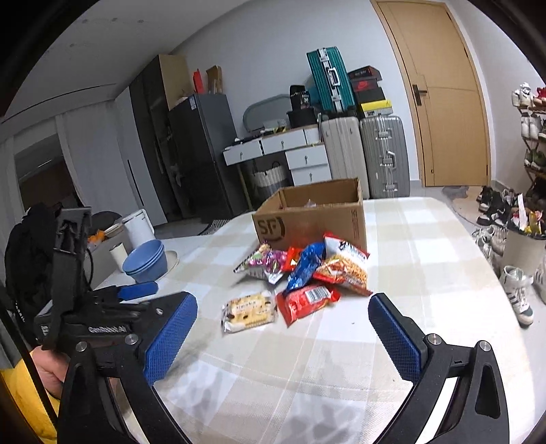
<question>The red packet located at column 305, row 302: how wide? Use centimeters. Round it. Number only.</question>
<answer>4</answer>
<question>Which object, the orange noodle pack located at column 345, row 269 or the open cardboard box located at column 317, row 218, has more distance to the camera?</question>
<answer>open cardboard box</answer>
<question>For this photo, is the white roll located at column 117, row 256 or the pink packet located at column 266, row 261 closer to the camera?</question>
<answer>pink packet</answer>
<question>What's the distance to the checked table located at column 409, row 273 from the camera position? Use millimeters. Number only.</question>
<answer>275</answer>
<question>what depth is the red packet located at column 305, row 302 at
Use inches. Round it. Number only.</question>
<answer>10</answer>
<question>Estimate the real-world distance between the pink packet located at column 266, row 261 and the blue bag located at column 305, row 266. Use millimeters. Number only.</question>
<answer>86</answer>
